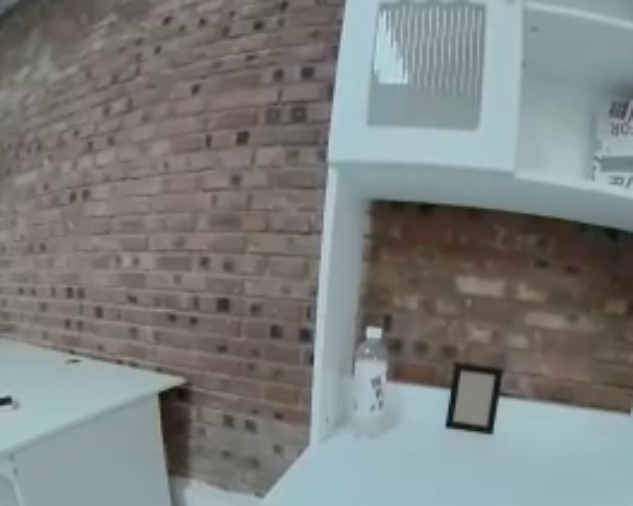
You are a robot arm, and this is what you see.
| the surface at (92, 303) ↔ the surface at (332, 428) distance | 38.6 inches. |
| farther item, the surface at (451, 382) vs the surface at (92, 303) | The surface at (92, 303). |
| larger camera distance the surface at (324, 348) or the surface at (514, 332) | The surface at (514, 332). |
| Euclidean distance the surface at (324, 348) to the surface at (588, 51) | 29.2 inches. |
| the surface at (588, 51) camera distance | 22.1 inches. |
